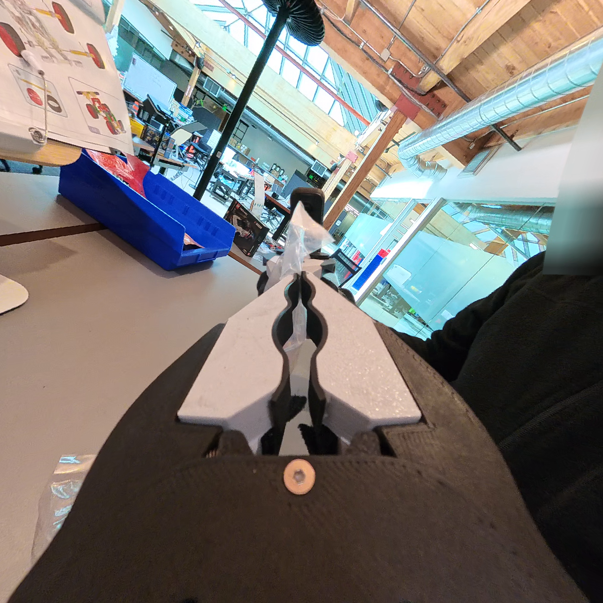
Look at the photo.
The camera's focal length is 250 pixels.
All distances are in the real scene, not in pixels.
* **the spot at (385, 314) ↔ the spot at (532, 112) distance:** 303 centimeters
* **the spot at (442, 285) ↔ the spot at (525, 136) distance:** 194 centimeters
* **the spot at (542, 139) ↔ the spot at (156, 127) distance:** 417 centimeters
